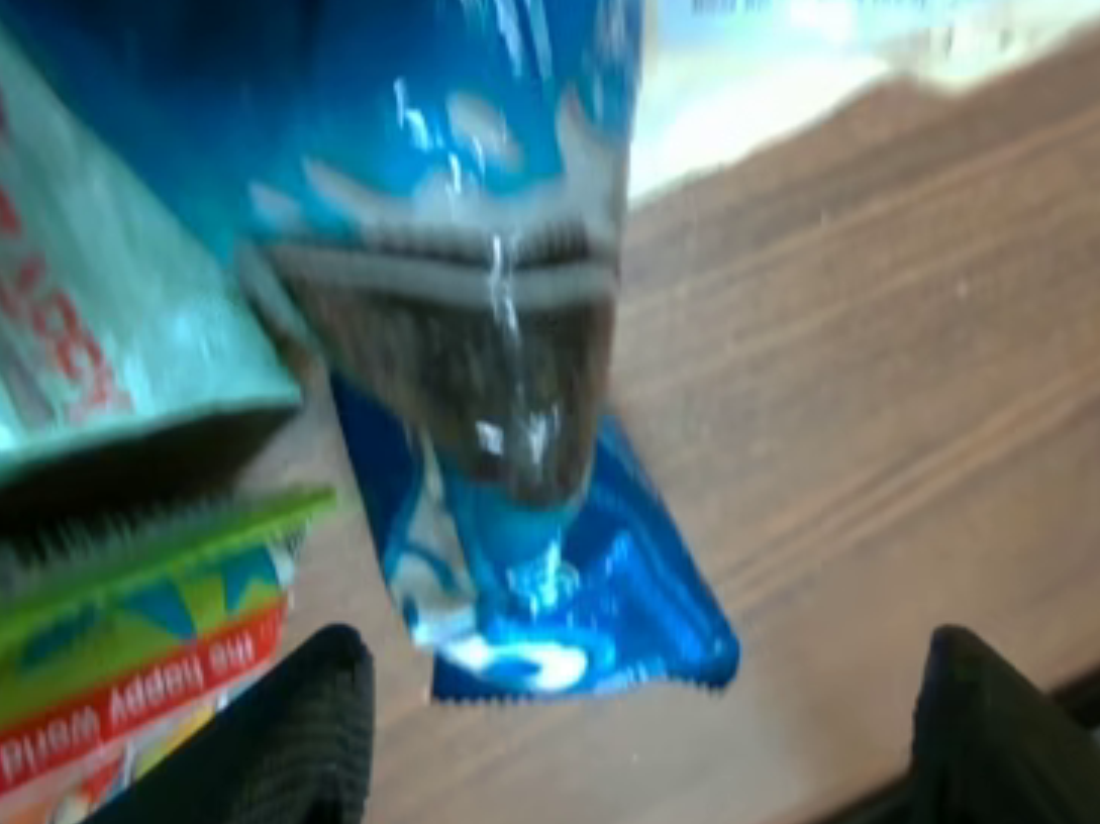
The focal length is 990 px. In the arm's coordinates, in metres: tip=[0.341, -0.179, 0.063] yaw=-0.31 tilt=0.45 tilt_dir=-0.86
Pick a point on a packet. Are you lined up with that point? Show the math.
Packet: pixel (531, 580)
Going straight down, the gripper lands at: (444, 280)
Error right in the picture: about 0.000 m
Error up in the picture: about -0.027 m
Picture right, in the arm's axes = (cos(yaw), sin(yaw)) = (cos(-0.31), sin(-0.31)) = (0.952, -0.305)
Picture up, in the arm's axes = (-sin(yaw), cos(yaw)) = (0.305, 0.952)
Move = error right * picture right + error up * picture up = 0.000 * (0.952, -0.305) + (-0.027) * (0.305, 0.952) = (-0.008, -0.026) m
Target = tip + move = (0.341, -0.179) + (-0.008, -0.026) = (0.333, -0.205) m
Distance to move = sqrt((-0.008)^2 + (-0.026)^2) = 0.027 m
Lined up (within 0.02 m)? 0.027 >= 0.02, so no
